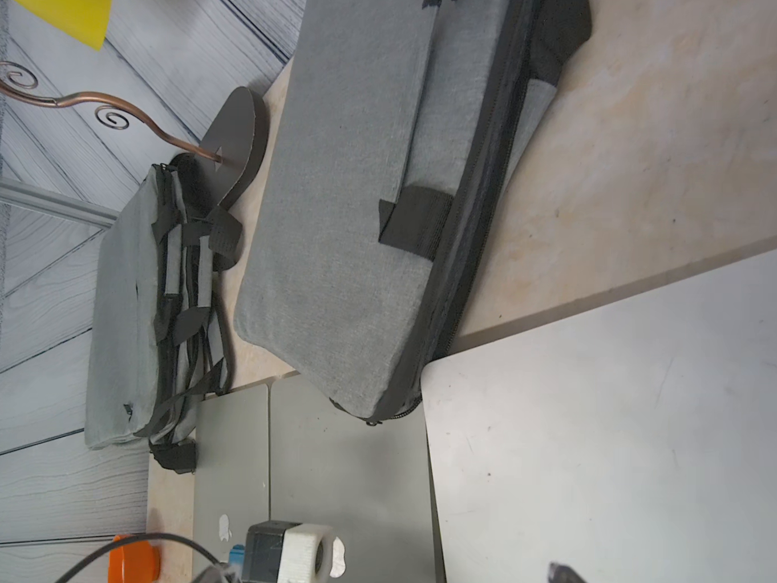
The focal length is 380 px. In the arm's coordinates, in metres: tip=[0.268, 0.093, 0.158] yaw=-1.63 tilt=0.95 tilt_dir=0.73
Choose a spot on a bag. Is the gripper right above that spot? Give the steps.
Bag: at (422, 89)
Spot straight below the gripper: (589, 487)
Error right in the picture ≈ -0.070 m
Error up in the picture ≈ 0.225 m
Picture right, in the arm's axes = (cos(yaw), sin(yaw)) = (cos(-1.63), sin(-1.63)) = (-0.059, -0.998)
Picture up, in the arm's axes = (-sin(yaw), cos(yaw)) = (0.998, -0.059)
Move = error right · picture right + error up · picture up = -0.070 · (-0.059, -0.998) + 0.225 · (0.998, -0.059) = (0.229, 0.057) m
Goal = tip + move = (0.268, 0.093) + (0.229, 0.057) = (0.497, 0.150) m
Length of the move = √(0.229² + 0.057²) = 0.236 m
Lined up (within 0.02 m)? 0.236 ≥ 0.02, so no
